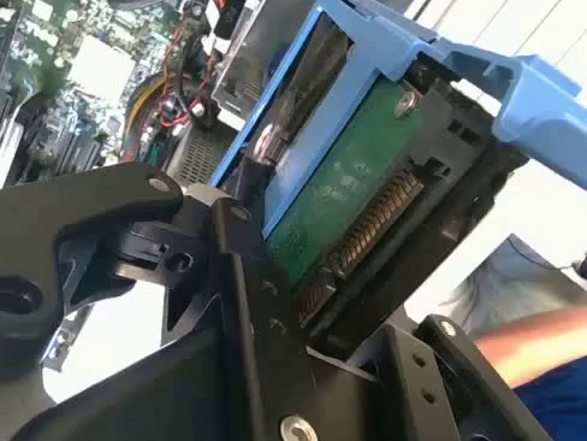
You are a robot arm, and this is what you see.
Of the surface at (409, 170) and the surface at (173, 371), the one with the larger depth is the surface at (409, 170).
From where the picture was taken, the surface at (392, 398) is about 92 mm away.
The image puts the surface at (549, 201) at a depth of 617 mm.
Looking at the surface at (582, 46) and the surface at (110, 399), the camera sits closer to the surface at (110, 399).
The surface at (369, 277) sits 107 mm from the camera.
